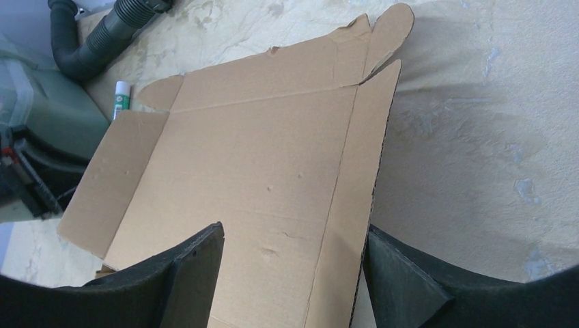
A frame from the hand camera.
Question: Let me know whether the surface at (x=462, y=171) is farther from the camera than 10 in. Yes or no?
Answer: no

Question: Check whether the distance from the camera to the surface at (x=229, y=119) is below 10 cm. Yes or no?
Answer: no

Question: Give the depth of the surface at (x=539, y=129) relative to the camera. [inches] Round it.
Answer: 7 in

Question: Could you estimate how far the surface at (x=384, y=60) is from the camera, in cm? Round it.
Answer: 22 cm

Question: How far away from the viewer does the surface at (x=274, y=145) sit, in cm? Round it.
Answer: 25 cm

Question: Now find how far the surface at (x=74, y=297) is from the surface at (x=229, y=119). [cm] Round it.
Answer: 26 cm

